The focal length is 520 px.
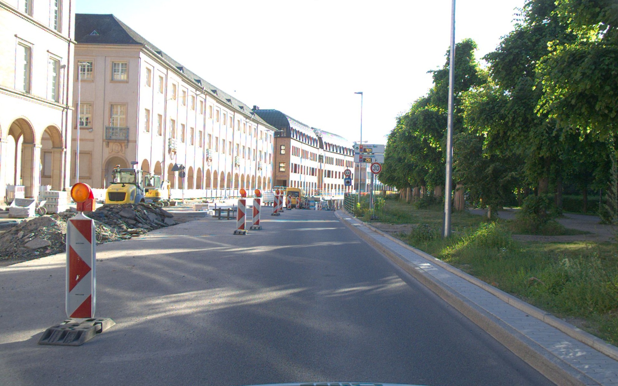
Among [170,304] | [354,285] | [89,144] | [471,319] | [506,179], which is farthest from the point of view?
[89,144]

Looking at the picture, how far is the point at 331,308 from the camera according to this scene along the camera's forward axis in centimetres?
703

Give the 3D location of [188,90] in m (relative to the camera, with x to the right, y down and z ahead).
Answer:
(-14.52, -11.03, 60.25)

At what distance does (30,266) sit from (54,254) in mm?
2711

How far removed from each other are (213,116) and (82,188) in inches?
1355

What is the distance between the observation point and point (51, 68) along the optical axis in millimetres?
32016

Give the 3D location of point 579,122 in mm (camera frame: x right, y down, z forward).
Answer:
(7524, -1839, 14752)

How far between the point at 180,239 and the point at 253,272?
6.45 m

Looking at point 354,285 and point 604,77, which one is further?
point 604,77

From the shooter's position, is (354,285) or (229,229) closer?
(354,285)

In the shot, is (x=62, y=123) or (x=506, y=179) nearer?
(x=506, y=179)

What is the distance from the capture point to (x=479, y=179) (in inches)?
1118

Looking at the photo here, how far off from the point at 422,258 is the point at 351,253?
244 centimetres

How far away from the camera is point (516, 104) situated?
65.8 feet

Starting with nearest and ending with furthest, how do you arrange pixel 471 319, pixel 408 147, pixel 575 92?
pixel 471 319, pixel 575 92, pixel 408 147

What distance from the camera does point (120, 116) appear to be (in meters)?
46.3

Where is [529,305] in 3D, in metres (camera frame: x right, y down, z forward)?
(2.62, 1.35, 6.34)

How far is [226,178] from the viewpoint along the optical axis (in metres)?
78.2

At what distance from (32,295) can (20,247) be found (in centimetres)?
601

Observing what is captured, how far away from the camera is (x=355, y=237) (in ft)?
59.0

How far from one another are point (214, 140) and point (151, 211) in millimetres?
50979

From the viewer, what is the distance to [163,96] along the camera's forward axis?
5246cm

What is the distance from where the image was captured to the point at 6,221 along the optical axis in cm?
2106
